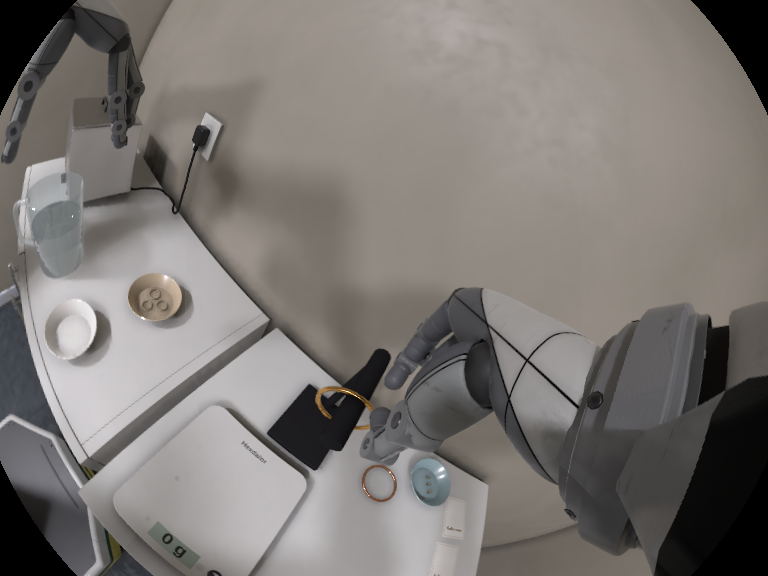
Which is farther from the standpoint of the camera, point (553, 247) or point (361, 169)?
point (361, 169)

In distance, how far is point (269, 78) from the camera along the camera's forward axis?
0.30 meters

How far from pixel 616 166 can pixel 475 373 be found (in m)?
0.35

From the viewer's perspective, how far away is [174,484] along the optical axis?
0.498 feet

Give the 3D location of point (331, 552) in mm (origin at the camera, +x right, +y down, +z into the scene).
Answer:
(-71, 356, 202)

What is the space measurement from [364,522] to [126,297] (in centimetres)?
51.3

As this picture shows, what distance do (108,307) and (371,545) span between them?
0.54 meters

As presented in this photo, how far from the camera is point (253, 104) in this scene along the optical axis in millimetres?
324

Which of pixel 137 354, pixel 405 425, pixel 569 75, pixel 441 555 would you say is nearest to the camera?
pixel 405 425

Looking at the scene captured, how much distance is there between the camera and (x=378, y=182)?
316 millimetres

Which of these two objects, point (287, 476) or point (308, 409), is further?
point (308, 409)

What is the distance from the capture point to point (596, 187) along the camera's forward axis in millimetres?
223

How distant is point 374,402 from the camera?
0.46 metres

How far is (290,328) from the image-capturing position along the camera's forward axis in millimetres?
461

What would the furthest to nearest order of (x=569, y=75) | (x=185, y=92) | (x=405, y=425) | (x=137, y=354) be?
(x=185, y=92) > (x=137, y=354) > (x=569, y=75) > (x=405, y=425)

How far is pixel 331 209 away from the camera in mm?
351

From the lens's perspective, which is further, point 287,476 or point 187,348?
point 187,348

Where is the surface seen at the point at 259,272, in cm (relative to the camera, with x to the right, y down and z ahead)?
(-23.5, -2.9, 44.0)

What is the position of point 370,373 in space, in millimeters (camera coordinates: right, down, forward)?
(-15, 92, 263)

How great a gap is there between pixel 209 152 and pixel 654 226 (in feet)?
2.54

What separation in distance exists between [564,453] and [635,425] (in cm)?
2.2

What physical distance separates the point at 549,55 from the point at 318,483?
0.67 metres

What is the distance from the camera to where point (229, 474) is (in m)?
0.21
